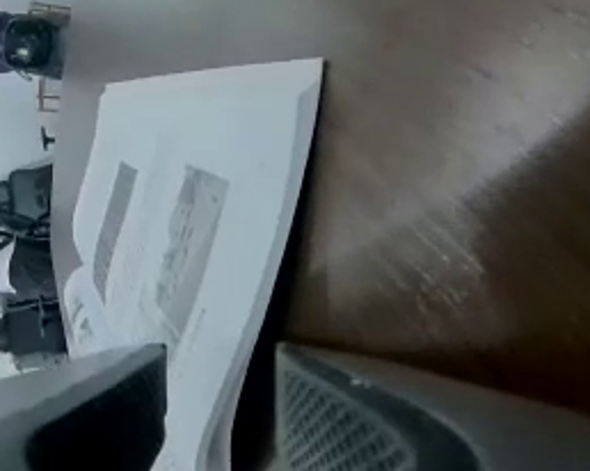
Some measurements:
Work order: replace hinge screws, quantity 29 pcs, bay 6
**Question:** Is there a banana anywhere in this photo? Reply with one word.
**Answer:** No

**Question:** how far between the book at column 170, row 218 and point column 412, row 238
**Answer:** Roughly 11.8 centimeters.

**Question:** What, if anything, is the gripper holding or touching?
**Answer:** The gripper's fingers are apart on either side of the book's edge, and it does not appear to be holding anything firmly.

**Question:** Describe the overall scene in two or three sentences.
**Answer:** A book or thick booklet with white pages and greyish printed pictures lies on a brown, shiny surface. Two gripper fingers reach in from the bottom edge, and dark furniture that looks like chairs is visible along the left side.

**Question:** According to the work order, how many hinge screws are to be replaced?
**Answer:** 29 pcs

